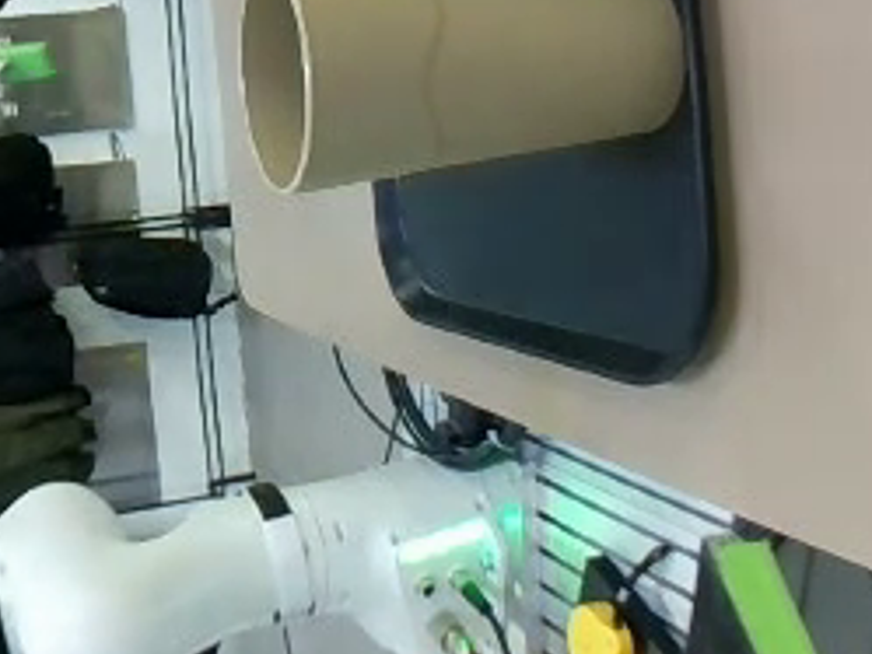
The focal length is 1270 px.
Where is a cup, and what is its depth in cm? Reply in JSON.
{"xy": [390, 68], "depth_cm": 42.9}
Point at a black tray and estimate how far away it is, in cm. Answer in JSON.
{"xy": [576, 253], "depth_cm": 58.1}
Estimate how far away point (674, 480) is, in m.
0.518
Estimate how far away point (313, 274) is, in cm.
96.6
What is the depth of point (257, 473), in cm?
434.7
